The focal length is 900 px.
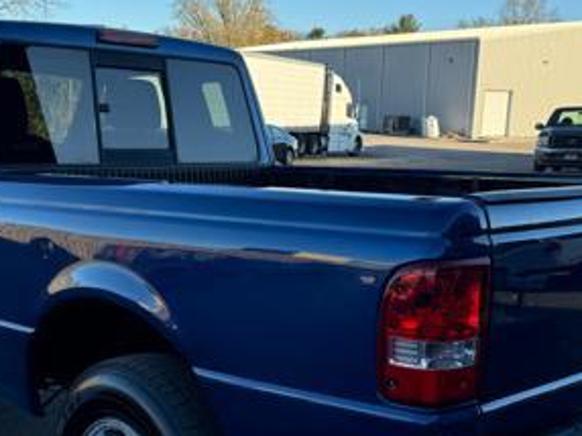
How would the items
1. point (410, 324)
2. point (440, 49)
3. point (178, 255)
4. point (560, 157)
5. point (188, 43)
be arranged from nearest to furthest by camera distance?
point (410, 324) → point (178, 255) → point (188, 43) → point (560, 157) → point (440, 49)

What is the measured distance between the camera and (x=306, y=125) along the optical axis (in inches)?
1276

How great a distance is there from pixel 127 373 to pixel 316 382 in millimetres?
809

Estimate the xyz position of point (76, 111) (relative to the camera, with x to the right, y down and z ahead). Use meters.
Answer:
(-0.97, -0.48, 4.04)

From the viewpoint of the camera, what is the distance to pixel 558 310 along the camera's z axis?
2.53 metres

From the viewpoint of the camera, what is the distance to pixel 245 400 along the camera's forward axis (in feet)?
8.38

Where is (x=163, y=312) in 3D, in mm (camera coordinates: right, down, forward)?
(-395, 295, 2762)

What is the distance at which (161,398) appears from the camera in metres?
2.78

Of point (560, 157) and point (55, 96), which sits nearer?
point (55, 96)

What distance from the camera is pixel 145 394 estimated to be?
9.22ft

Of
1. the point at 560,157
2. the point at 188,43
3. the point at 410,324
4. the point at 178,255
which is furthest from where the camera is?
the point at 560,157

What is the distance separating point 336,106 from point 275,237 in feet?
105

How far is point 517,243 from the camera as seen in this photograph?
2.36m

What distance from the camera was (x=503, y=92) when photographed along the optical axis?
4954 cm

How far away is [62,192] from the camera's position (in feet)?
10.5

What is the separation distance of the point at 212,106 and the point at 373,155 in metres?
29.4

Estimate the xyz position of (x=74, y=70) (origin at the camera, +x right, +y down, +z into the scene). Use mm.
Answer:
(-968, -656, 4014)

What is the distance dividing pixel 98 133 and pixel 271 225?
6.03ft

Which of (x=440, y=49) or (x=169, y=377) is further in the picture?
(x=440, y=49)

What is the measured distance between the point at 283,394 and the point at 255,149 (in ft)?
8.66

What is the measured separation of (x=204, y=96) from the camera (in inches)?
185

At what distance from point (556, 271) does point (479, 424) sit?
1.59 ft

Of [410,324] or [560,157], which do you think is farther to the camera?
[560,157]
